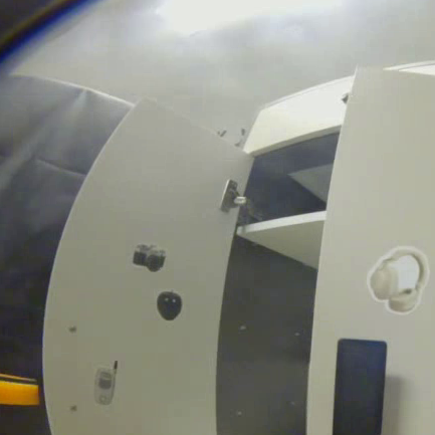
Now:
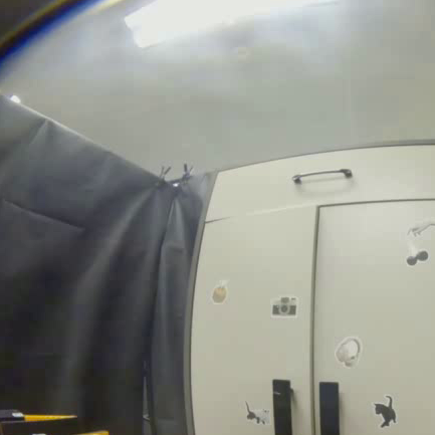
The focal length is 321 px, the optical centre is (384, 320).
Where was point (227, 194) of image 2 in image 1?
[267, 125]
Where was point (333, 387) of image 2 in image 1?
[374, 350]
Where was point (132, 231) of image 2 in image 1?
hidden
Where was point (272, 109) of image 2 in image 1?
hidden
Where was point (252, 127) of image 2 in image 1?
hidden
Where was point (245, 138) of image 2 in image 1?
hidden
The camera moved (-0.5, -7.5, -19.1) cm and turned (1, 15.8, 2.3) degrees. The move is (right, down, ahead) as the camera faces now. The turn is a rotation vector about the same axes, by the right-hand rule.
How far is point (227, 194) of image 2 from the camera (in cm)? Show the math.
Same point in image 1: (267, 125)
Lens distortion: too large to triangulate
Depth by eye ~ 56.6 cm
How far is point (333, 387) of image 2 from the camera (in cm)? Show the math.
Same point in image 1: (374, 350)
Lens distortion: too large to triangulate
Depth by eye ~ 44.4 cm
